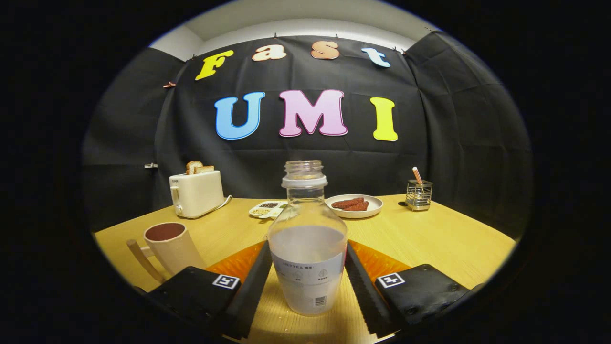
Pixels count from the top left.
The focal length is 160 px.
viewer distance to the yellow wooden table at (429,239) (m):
0.235
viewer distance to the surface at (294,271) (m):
0.099
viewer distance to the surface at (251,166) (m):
0.740
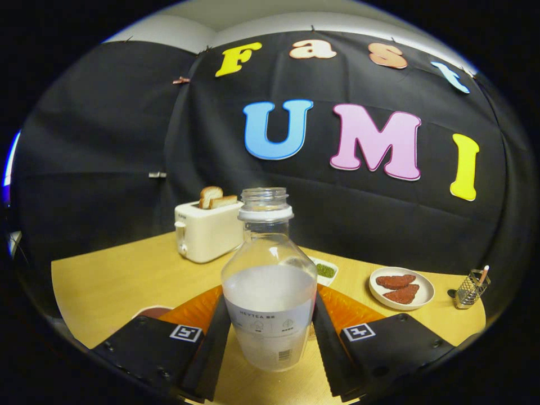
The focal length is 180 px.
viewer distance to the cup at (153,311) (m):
0.160
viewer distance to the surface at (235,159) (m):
0.792
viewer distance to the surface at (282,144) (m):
0.691
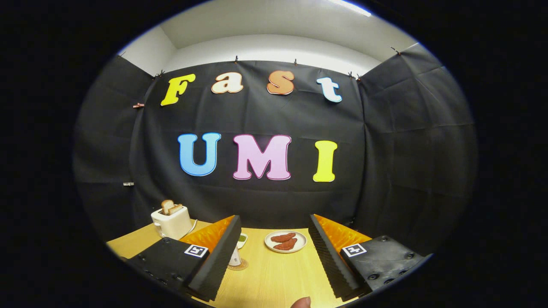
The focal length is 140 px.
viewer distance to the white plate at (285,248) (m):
0.470
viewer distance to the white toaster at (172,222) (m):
0.434
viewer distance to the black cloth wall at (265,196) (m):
0.784
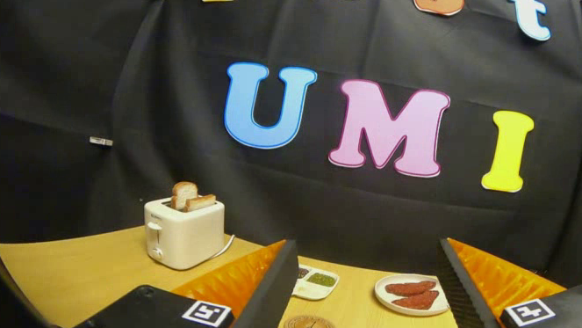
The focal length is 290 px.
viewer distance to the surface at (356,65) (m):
0.813
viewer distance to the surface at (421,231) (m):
0.774
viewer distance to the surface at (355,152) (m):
0.821
